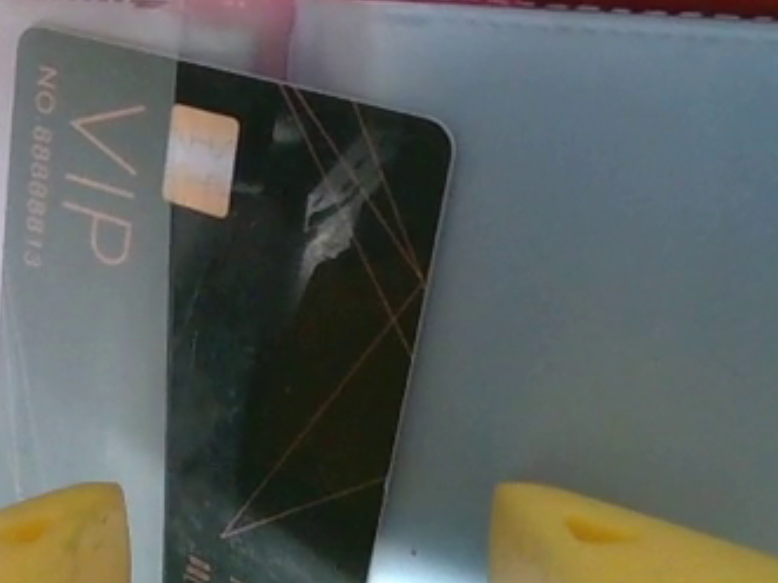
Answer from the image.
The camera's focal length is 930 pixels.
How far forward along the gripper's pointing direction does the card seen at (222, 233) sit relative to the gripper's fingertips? 1.0 inches more.
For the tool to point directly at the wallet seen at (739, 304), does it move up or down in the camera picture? Head up to aim at the wallet seen at (739, 304).
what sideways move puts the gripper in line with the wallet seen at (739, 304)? 1.6 inches to the right, approximately.
